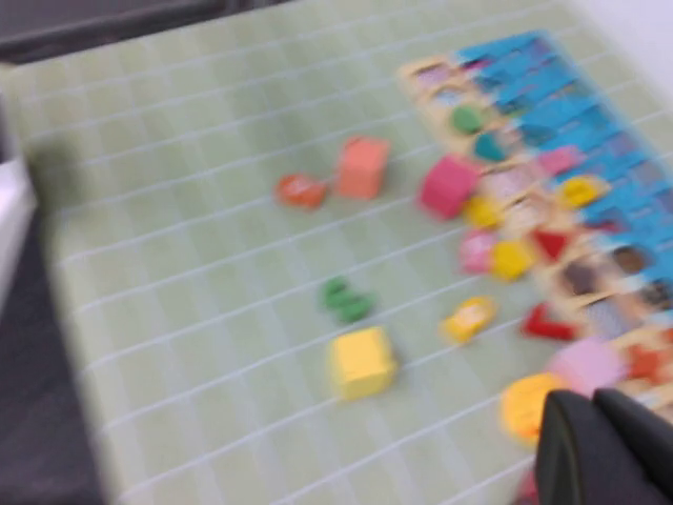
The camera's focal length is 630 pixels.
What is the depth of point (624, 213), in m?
0.569
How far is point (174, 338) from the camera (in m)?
0.466
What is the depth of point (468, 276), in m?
0.517
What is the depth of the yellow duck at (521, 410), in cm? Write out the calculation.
Real size ≈ 4.9 cm
Edge pixels: (511, 435), (538, 373)
Size in the image = sqrt((538 - 511)^2 + (435 - 373)^2) = 68 px
Distance from the camera = focal length * real size / size in the image = 630 * 4.9 / 68 = 45.4 cm
